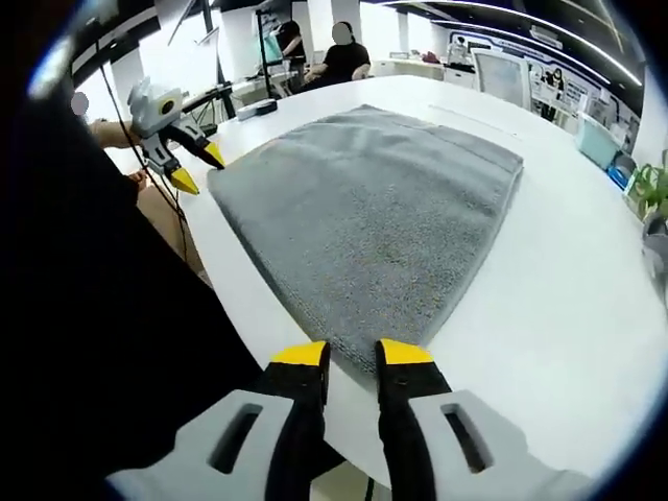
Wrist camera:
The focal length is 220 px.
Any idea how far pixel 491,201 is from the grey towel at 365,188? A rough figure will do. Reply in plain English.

approx 135 mm

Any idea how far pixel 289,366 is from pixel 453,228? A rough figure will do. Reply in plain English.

approx 163 mm

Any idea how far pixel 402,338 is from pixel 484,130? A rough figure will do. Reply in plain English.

approx 438 mm

